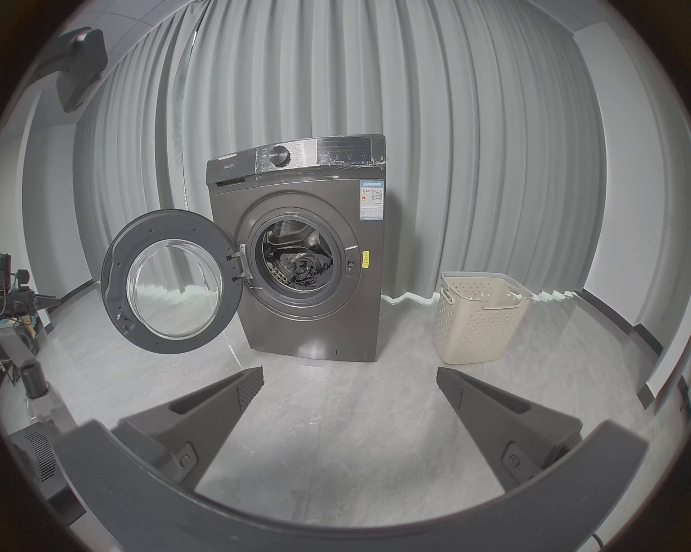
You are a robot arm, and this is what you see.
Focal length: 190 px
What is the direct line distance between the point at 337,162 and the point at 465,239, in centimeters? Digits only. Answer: 95.9
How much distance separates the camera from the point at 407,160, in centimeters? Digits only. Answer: 88.3
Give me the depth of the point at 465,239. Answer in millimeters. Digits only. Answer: 1029
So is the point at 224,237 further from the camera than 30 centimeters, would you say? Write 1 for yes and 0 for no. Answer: 1
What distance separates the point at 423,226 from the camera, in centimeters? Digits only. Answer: 106.5
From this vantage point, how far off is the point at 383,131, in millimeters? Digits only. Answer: 867
